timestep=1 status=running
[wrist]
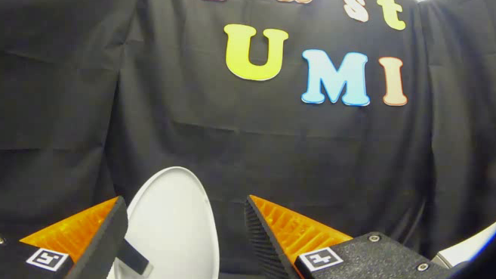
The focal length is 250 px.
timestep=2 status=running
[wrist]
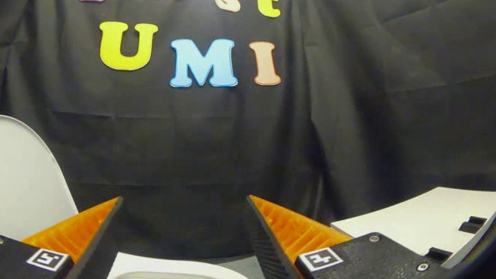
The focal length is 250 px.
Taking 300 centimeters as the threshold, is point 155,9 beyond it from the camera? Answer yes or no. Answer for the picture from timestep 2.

no

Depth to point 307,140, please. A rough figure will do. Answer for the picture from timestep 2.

The depth is 139 centimeters.

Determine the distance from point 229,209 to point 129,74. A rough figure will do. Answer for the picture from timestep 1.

Roughly 85 centimeters.

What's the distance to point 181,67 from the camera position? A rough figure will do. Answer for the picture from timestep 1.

Point 181,67 sits about 108 centimeters away.

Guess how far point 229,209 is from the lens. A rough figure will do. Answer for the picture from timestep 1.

112 centimeters or so.

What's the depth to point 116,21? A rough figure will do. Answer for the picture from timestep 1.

Its depth is about 90 centimeters.

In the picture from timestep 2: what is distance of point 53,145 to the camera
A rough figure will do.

Looks like 91 centimeters.

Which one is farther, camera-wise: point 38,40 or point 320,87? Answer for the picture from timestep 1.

That would be point 320,87.

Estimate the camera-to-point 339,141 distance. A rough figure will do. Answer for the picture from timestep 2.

It's about 122 centimeters away.

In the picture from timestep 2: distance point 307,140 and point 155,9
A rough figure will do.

Roughly 124 centimeters.

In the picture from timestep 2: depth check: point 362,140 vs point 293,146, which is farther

Point 293,146 is the farther one.

